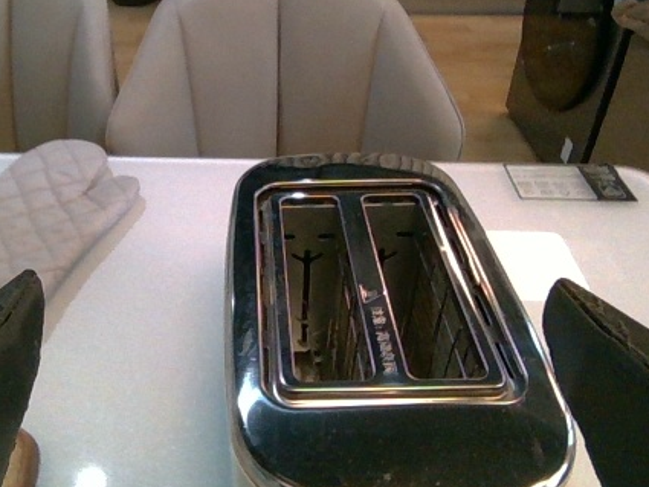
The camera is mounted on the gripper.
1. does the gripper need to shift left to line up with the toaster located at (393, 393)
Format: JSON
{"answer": false}
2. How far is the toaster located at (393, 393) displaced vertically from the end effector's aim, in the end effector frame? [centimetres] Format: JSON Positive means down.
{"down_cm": 15.7}
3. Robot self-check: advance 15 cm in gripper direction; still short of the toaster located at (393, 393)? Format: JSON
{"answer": false}
